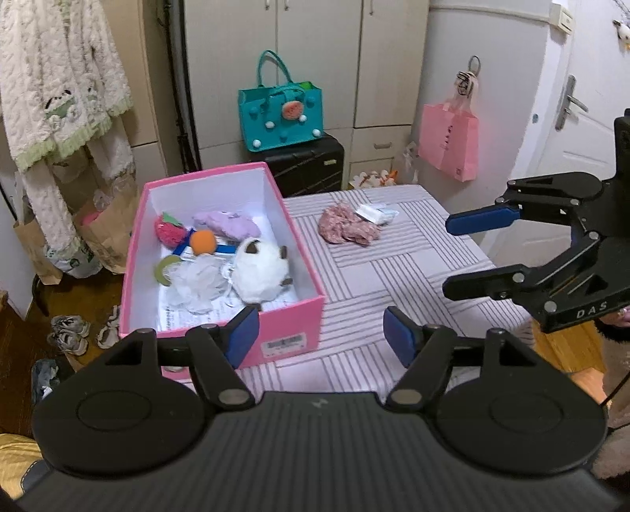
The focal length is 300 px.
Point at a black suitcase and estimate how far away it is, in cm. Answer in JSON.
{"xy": [309, 167], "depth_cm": 108.2}
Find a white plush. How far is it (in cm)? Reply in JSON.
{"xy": [261, 272], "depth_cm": 35.7}
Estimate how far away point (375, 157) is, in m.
1.45
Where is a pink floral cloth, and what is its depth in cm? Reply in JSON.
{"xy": [340, 225], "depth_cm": 48.3}
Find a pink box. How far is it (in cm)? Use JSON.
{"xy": [246, 189], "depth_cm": 48.6}
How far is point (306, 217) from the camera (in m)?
0.54
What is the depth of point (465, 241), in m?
0.52
